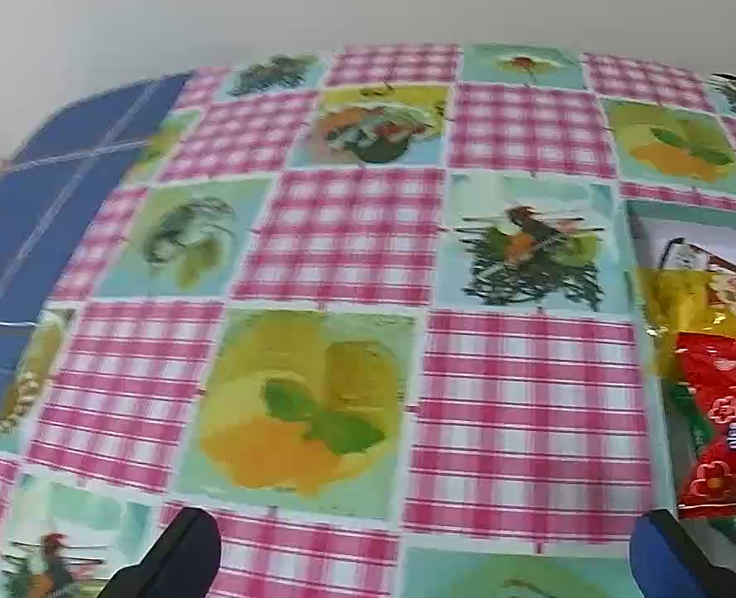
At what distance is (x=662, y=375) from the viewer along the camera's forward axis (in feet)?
0.66

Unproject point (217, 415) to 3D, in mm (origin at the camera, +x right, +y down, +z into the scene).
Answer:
(-82, 61, 261)

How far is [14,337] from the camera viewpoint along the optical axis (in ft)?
1.09

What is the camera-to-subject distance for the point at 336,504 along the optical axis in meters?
0.22

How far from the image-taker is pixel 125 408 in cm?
27.4

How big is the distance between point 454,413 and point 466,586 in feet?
0.28

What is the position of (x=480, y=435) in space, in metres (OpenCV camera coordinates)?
(0.054, 0.065, 0.232)

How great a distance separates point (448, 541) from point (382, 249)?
0.593 feet

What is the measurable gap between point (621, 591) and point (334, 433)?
156 millimetres

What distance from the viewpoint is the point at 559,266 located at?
289mm

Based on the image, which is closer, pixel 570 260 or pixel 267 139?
pixel 570 260

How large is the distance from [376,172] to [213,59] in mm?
337

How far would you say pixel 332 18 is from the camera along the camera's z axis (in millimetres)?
492

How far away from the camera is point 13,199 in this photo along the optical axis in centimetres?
47.8

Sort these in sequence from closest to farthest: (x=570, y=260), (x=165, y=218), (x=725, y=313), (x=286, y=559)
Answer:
(x=725, y=313)
(x=286, y=559)
(x=570, y=260)
(x=165, y=218)

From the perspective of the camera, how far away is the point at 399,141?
383mm

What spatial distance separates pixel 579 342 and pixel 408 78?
0.31 metres

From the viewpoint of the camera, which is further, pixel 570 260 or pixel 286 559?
pixel 570 260

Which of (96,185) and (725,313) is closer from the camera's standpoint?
(725,313)

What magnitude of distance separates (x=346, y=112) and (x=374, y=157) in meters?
0.07

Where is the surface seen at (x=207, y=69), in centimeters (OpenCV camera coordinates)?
(-19.1, -27.2, 53.4)

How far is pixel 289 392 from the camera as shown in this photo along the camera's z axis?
263 millimetres

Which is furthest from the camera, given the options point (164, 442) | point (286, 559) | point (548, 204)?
point (548, 204)
